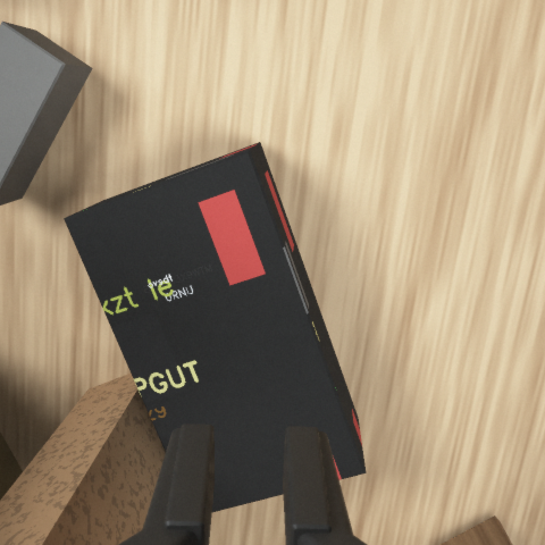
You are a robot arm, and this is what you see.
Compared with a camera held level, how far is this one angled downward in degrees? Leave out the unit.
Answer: 74
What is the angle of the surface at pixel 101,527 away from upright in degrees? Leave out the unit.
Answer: 0
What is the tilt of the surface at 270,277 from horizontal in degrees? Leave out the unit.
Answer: 0
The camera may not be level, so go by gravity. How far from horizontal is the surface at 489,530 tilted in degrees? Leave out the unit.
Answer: 68
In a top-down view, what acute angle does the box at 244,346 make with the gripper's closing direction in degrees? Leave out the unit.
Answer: 69
